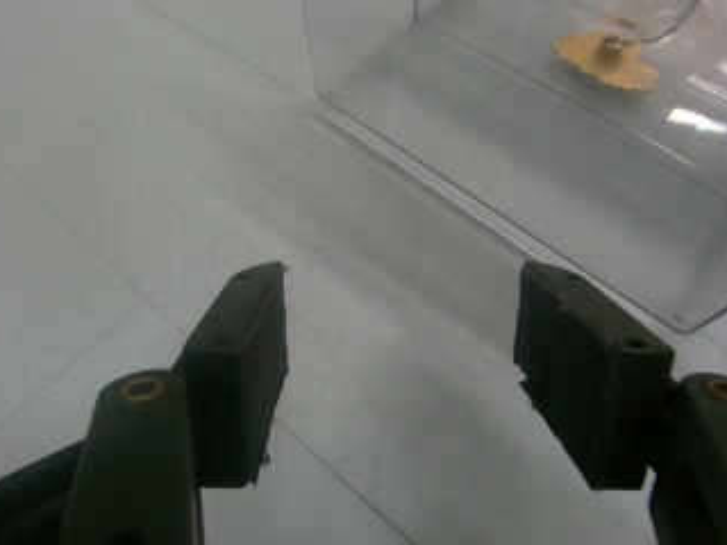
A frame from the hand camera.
### i need the depth for the spot at (223, 166)
(Unit: cm) Roughly is fine. Say it as you would aloud.
eighteen centimetres

### What's the z-distance of the spot at (539, 378) from the camera? (Unit: cm) Roughly is fine. Say it as you would aloud.
nine centimetres

### Give me the depth of the spot at (405, 378). (Unit: cm) Roughly is fine. Say it as you would aloud.
fourteen centimetres

### How far into the scene is the spot at (435, 400), counting from the camera? (Unit: cm) Roughly is fine. Say it as you would aloud.
fourteen centimetres

### distance from the spot at (435, 400) to the spot at (405, 378)? (Unit: cm) Roughly is fine. Say it as you would aloud.
one centimetre

